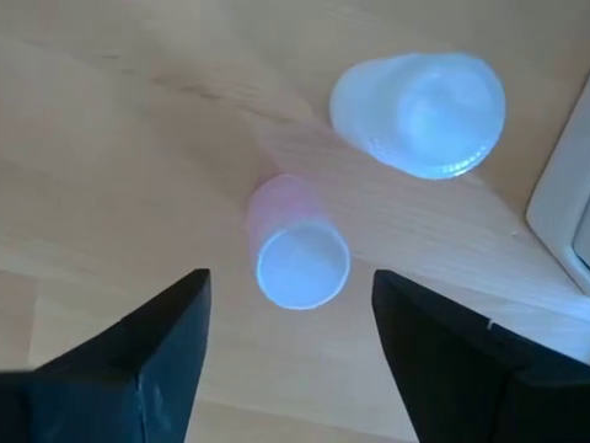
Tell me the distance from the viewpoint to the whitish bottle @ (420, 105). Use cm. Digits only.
10.3
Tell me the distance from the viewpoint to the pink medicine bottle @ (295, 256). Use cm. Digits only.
11.2
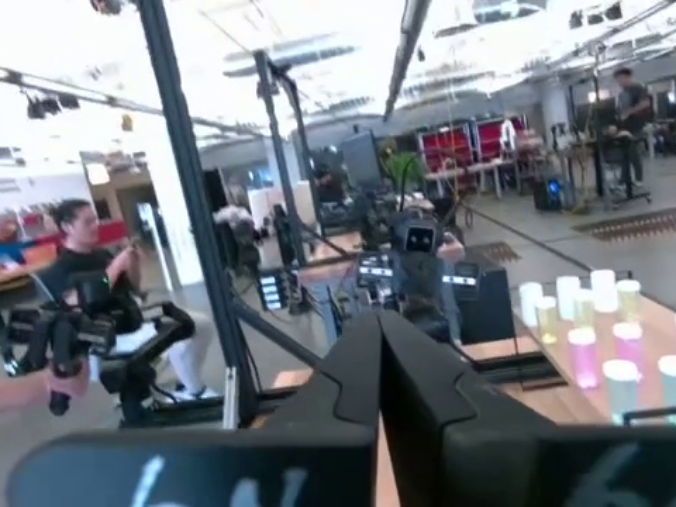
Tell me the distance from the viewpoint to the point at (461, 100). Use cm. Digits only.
469.6
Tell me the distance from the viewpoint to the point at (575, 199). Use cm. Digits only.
487.4
